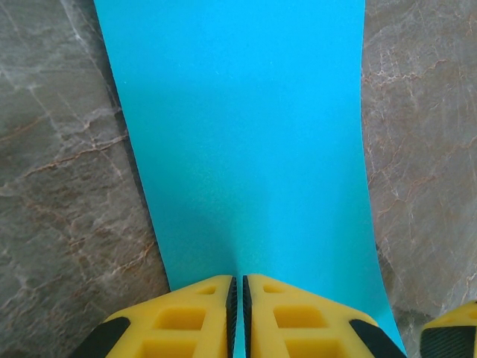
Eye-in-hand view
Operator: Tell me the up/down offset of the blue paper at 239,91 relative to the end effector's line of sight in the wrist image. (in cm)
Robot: 5.7 up
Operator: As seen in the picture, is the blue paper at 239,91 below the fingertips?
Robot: no
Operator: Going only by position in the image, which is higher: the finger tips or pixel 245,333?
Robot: the finger tips
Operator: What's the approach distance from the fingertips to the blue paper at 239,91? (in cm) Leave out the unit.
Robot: 2.4
